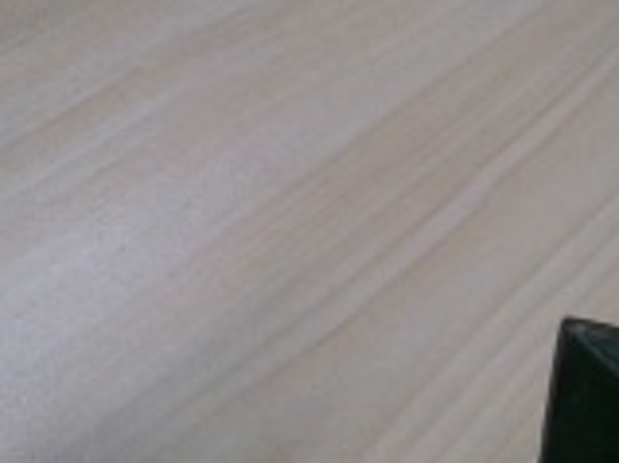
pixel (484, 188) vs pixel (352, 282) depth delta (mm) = 25
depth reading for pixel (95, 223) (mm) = 150
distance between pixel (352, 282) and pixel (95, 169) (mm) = 53
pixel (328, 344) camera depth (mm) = 155
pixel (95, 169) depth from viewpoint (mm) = 156
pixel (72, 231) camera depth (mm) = 148
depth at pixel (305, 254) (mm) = 163
